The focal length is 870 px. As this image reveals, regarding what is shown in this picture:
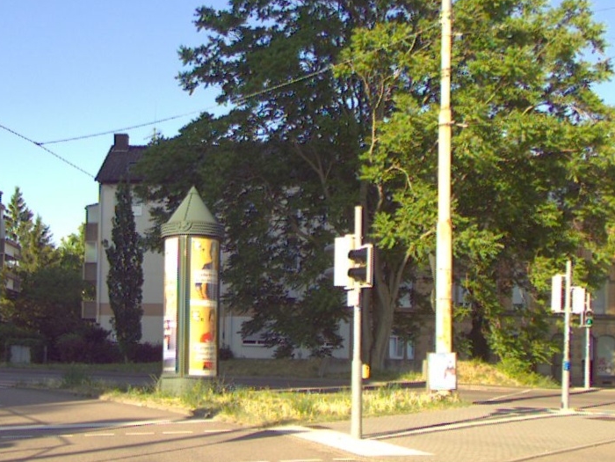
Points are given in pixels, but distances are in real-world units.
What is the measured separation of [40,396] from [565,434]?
1270cm

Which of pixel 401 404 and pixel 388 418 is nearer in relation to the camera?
pixel 388 418

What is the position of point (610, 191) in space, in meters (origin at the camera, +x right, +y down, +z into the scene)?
(10.50, -1.19, 34.57)

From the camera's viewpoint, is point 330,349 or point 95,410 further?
point 330,349

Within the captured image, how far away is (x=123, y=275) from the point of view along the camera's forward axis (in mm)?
43564

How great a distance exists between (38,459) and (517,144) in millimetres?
28876

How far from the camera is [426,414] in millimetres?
17582

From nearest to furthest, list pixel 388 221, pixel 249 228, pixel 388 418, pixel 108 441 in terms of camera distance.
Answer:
pixel 108 441
pixel 388 418
pixel 388 221
pixel 249 228

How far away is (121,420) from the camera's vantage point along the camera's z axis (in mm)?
15953

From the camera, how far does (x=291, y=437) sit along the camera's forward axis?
13409mm

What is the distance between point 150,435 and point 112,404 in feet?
20.8

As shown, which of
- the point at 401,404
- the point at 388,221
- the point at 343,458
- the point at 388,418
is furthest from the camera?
the point at 388,221

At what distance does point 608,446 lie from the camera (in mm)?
13122

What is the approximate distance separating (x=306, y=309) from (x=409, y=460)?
93.6ft

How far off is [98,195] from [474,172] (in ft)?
95.4

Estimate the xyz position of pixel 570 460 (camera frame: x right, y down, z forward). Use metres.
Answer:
(3.22, 2.79, 11.60)

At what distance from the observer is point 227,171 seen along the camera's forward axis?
131ft

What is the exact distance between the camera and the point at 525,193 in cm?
3607

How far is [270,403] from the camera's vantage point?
1925 cm

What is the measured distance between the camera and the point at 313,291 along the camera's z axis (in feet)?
120

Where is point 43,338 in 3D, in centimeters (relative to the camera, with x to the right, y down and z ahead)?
(-1868, 719, 5957)

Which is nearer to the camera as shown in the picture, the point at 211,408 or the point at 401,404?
the point at 211,408

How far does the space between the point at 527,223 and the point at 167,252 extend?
25.0m
